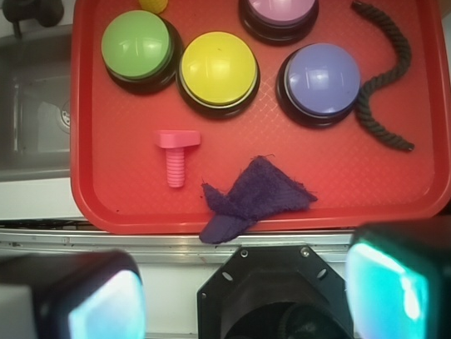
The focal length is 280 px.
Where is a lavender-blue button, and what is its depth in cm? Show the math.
Position in the image: (320, 82)
Endpoints: (284, 70), (358, 90)
Apparent size = √((358 − 284)² + (90 − 70)²) = 77 px
Physical size ≈ 7.6 cm
Distance from the camera = focal length × physical size / apparent size = 280 × 7.6 / 77 = 27.6 cm
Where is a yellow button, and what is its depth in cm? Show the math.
Position in the image: (218, 70)
Endpoints: (193, 41), (244, 102)
Apparent size = √((244 − 193)² + (102 − 41)²) = 80 px
Physical size ≈ 7.7 cm
Distance from the camera = focal length × physical size / apparent size = 280 × 7.7 / 80 = 26.9 cm
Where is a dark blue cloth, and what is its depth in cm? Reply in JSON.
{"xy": [255, 194], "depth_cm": 27.2}
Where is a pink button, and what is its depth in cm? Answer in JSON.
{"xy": [280, 0], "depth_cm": 27.4}
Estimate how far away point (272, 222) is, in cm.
27.3
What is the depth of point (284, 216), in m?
0.277
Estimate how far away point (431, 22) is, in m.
0.298
